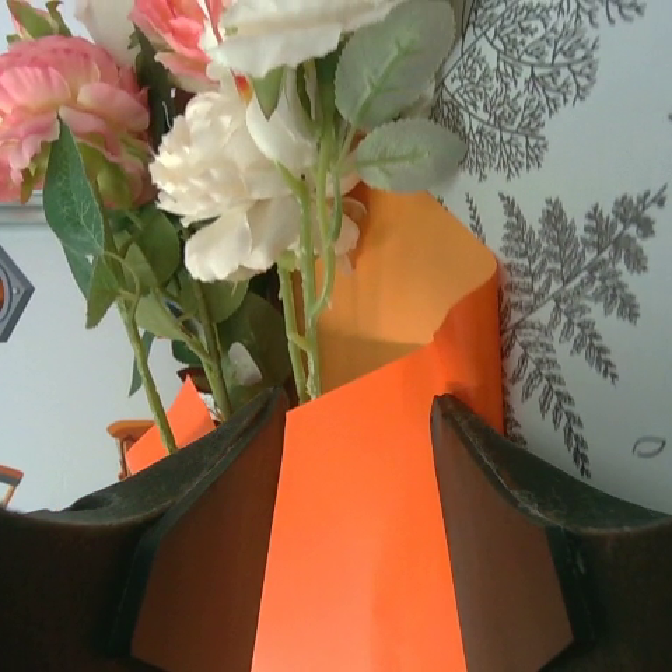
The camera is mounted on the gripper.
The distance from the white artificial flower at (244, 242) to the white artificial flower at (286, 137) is 3.8 centimeters.
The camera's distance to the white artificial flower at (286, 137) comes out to 14.8 centimeters.
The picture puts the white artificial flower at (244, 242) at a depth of 17.2 centimeters.
